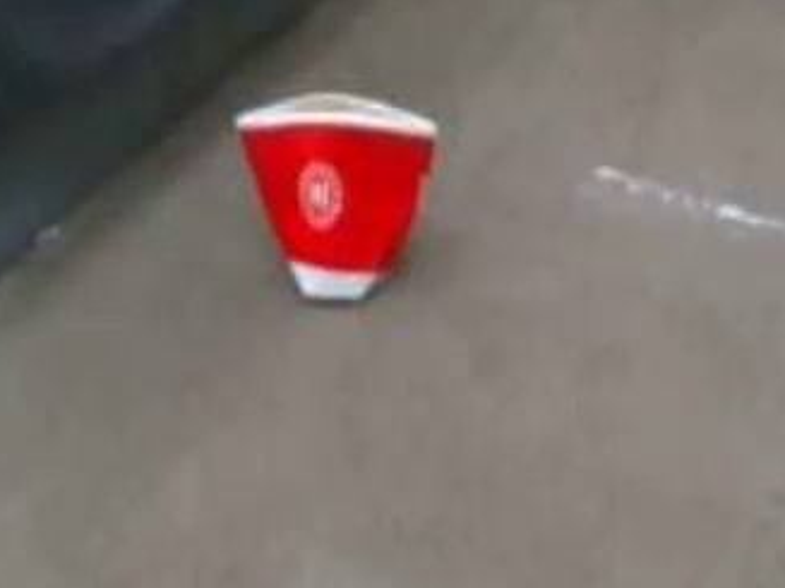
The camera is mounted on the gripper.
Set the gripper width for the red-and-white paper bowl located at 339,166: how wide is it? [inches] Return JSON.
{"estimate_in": 4.9}

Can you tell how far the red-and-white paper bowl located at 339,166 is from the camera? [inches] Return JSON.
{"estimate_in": 33.6}

